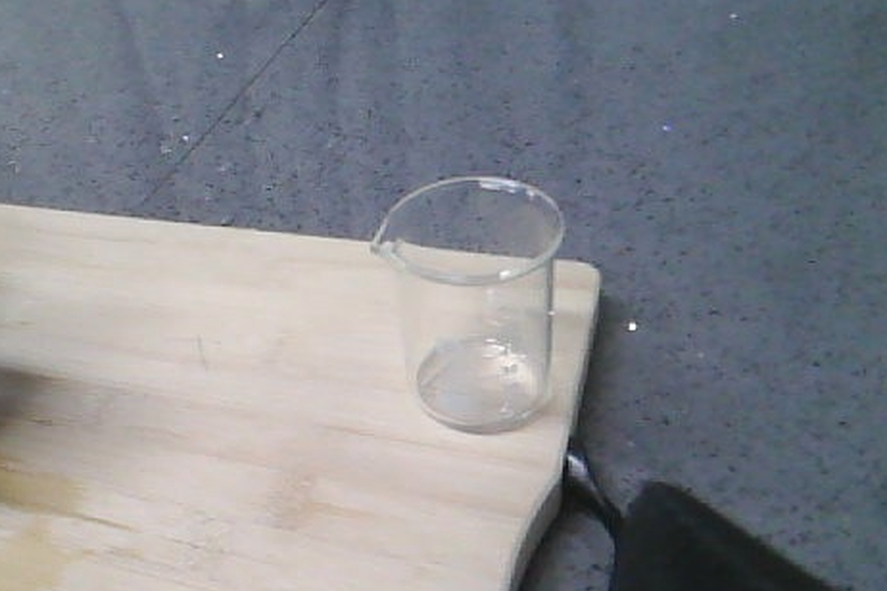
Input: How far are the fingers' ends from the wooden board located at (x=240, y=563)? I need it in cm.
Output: 14.2 cm from the fingertips.
